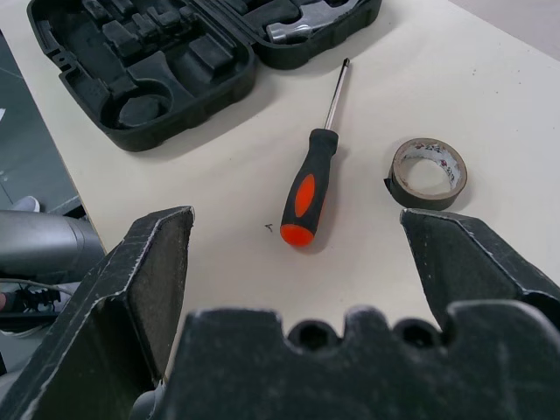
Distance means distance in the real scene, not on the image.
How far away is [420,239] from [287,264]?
13.7 centimetres

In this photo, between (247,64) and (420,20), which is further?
(420,20)

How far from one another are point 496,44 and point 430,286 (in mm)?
296

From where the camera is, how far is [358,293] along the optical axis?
0.692ft

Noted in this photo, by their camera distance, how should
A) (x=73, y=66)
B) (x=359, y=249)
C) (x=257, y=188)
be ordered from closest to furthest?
1. (x=359, y=249)
2. (x=257, y=188)
3. (x=73, y=66)

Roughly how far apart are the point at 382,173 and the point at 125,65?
25.1cm

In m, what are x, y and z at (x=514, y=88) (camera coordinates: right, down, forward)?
(0.184, -0.094, 0.269)

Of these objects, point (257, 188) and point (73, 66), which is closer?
point (257, 188)

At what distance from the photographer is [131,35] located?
314 millimetres

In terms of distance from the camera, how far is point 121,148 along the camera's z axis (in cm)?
27.5

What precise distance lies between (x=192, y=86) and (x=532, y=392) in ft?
1.016

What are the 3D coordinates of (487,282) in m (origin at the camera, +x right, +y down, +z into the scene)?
(0.040, 0.014, 0.065)

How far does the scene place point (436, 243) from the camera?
0.280ft

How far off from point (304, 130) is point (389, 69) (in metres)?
0.093

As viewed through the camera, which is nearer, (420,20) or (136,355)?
(136,355)

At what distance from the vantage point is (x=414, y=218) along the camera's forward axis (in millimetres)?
97

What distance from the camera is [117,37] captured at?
315 millimetres

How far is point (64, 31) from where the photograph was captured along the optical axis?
355 mm

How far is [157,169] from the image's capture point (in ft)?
0.881

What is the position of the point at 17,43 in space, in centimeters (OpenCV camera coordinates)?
(-27.8, -17.8, 37.0)

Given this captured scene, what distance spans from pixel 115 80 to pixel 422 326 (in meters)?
0.342

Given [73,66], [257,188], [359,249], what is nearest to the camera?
[359,249]

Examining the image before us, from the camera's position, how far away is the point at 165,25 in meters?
0.320
